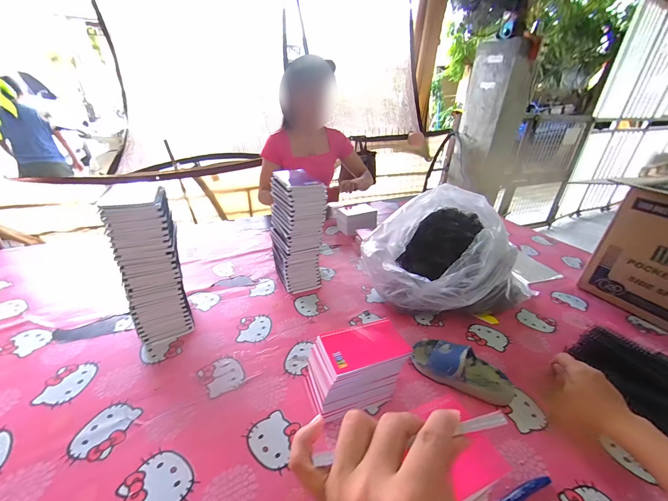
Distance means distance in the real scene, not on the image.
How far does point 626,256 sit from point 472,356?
1.643 ft

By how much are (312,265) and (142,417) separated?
44.1 cm

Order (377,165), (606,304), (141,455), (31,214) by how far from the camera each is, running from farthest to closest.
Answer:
(377,165) > (31,214) > (606,304) > (141,455)

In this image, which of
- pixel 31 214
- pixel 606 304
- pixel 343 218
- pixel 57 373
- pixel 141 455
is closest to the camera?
pixel 141 455

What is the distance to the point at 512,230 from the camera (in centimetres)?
112.5

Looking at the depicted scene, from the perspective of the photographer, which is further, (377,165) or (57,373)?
(377,165)

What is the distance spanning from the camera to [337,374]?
404 millimetres

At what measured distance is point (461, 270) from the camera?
60.2cm

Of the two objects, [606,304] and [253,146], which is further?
[253,146]

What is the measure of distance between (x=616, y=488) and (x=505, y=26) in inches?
99.41

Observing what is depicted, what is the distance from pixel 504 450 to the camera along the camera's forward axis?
430mm

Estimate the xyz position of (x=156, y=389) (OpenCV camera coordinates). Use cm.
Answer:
(-30.5, 24.0, 49.2)

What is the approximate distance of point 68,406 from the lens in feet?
1.52

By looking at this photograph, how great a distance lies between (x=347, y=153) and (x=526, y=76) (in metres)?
1.55

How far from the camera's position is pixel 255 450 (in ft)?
1.37

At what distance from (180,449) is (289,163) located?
3.984 feet

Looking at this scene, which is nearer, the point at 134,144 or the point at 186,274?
the point at 186,274

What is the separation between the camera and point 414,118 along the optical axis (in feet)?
7.14

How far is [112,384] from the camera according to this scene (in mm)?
498

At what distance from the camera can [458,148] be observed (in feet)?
7.76

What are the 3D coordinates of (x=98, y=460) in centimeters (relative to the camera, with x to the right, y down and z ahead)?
(-32.9, 29.4, 39.9)

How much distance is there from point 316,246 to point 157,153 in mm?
1242

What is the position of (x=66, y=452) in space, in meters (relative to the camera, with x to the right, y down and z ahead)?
(-0.381, 0.288, 0.405)
